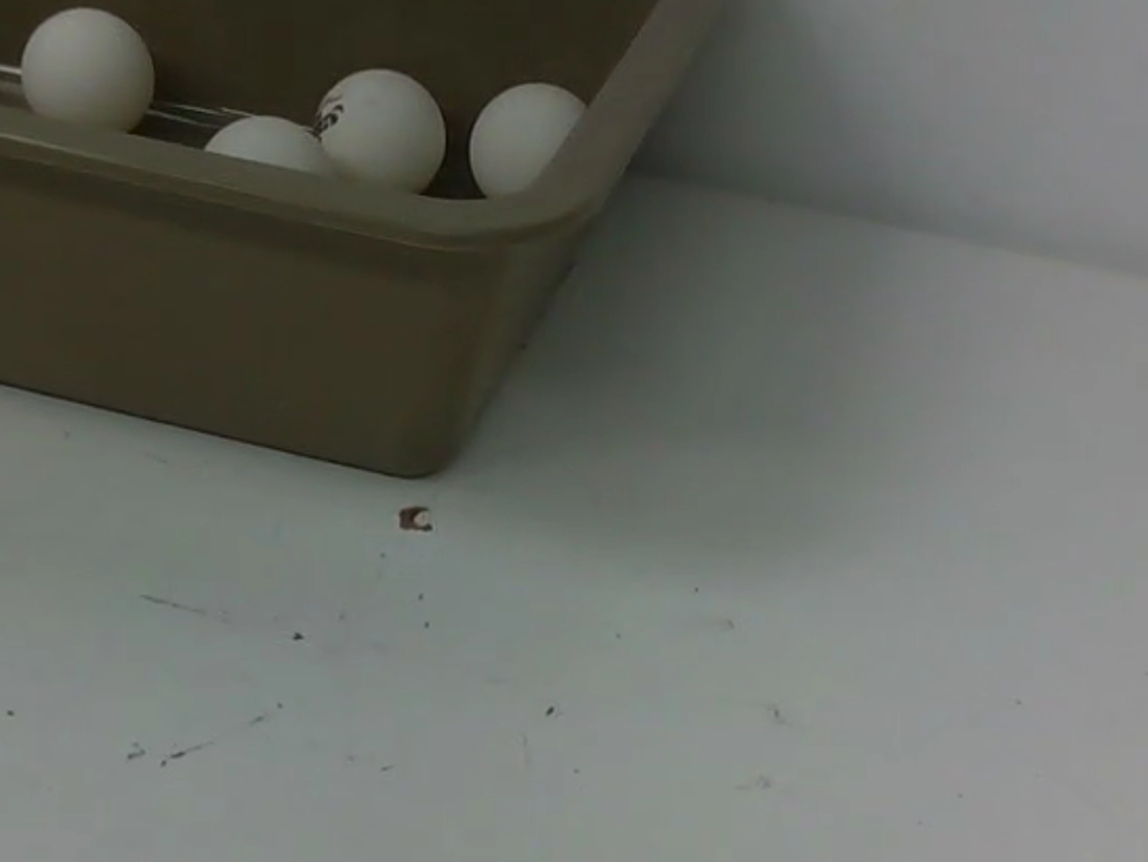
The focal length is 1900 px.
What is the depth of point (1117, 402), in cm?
53.0
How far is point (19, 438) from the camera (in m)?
0.481
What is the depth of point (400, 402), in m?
0.454
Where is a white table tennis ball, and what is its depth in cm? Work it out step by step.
Location: (87, 76)
Opposite edges: (24, 56), (153, 77)
Size in pixels = √((153 - 24)² + (77 - 56)²) = 131 px
Physical size ≈ 3.9 cm
Distance from the camera = focal length × physical size / size in pixels = 1900 × 3.9 / 131 = 56.6 cm
